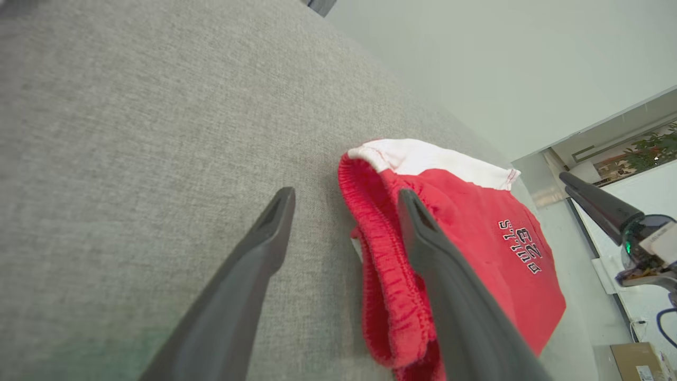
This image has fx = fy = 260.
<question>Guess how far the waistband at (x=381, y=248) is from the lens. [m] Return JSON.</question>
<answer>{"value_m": 0.119}</answer>
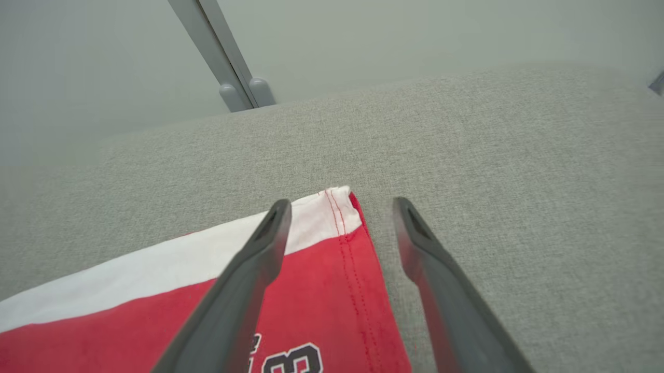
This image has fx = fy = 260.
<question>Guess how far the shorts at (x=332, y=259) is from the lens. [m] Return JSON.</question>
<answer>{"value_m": 0.170}</answer>
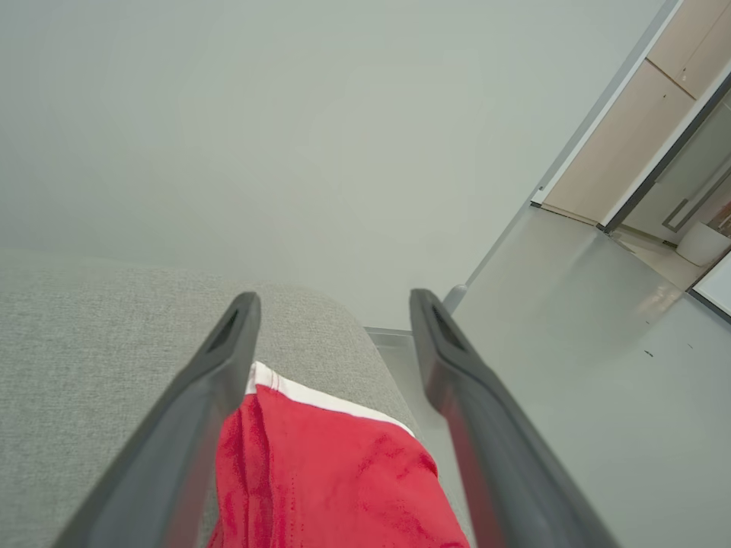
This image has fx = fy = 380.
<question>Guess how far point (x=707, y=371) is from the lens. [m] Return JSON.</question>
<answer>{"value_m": 2.033}</answer>
